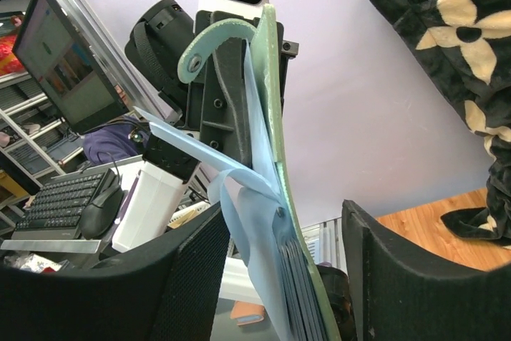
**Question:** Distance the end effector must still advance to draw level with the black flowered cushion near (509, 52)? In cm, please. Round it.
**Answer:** ~29 cm.

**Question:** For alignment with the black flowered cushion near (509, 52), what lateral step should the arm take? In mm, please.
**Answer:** Right by 281 mm.

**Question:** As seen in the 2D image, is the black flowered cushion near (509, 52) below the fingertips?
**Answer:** No.

